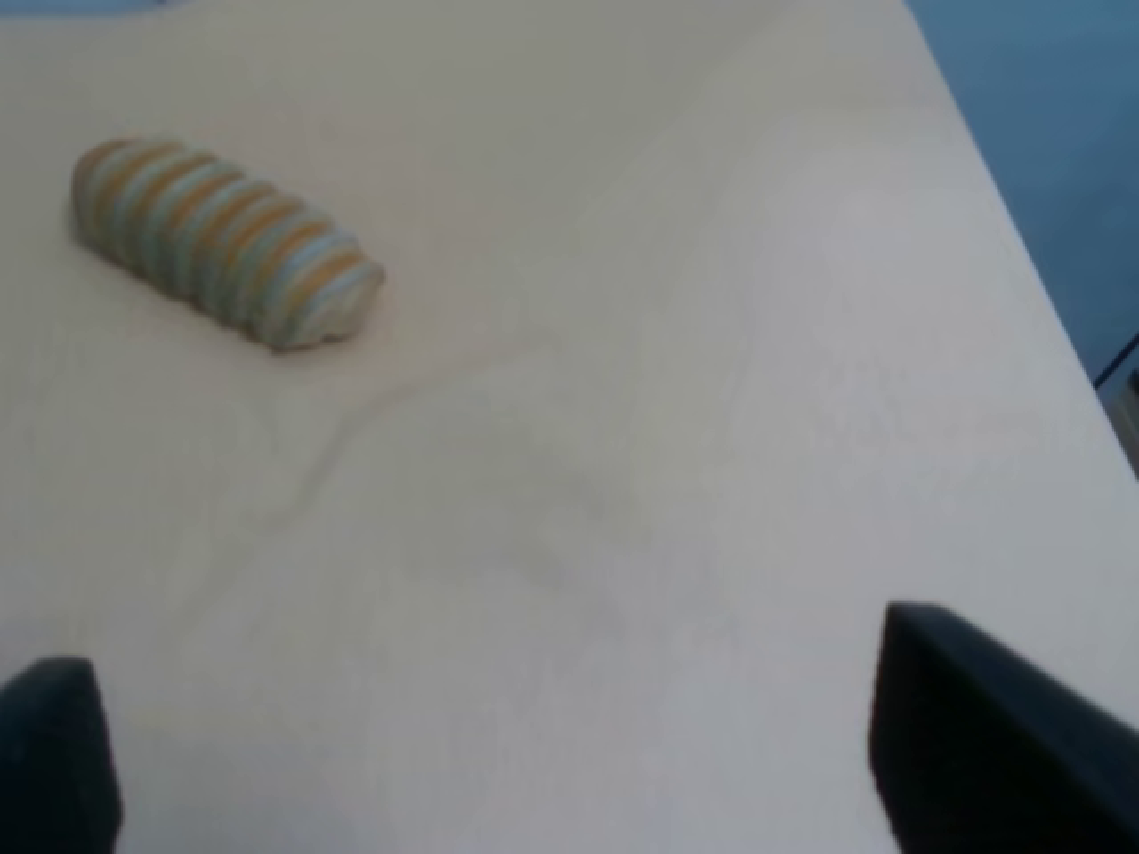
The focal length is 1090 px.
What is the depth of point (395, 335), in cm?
46.4
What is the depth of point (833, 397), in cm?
45.7
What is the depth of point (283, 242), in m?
0.430
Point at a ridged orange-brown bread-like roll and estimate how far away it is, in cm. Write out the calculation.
Position in the image: (223, 241)
Edge pixels: (76, 165), (364, 314)
Size in pixels = √((364 - 76)² + (314 - 165)²) = 324 px
True size ≈ 12.7 cm
Distance from the camera = focal length × true size / size in pixels = 1090 × 12.7 / 324 = 42.7 cm
